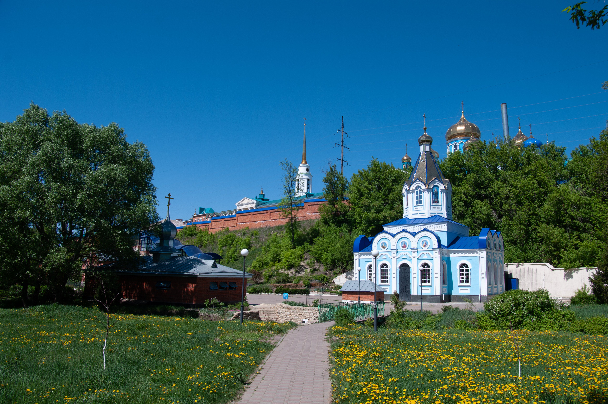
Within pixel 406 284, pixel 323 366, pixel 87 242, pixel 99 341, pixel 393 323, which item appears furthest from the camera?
pixel 406 284

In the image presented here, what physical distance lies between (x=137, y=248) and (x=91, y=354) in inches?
1430

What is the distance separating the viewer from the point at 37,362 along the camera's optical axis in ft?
26.0

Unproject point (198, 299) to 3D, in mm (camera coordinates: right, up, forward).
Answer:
(-5656, -5196, 21594)

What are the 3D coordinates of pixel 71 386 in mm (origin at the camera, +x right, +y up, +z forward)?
(-3770, -2984, 6527)

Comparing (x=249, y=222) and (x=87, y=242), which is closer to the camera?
(x=87, y=242)

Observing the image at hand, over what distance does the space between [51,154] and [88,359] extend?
1308 centimetres

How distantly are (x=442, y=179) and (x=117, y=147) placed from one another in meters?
23.5

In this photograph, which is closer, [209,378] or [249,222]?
[209,378]

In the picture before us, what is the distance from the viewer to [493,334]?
1303 cm

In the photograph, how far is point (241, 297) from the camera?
17594 mm

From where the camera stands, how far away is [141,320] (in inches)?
605

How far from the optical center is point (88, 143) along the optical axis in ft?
64.7

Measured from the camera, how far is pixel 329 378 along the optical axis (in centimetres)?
789

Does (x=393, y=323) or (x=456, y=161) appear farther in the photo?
(x=456, y=161)

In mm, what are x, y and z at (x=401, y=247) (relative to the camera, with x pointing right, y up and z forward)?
(7177, -3314, 29547)

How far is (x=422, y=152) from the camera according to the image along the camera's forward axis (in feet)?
109

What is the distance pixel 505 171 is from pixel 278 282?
2438 cm

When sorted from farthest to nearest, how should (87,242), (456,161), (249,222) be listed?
(249,222), (456,161), (87,242)

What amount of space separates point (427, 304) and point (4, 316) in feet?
71.9

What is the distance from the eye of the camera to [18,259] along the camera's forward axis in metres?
17.4

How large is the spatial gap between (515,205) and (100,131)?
32.6 metres

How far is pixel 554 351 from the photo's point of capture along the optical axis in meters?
9.86
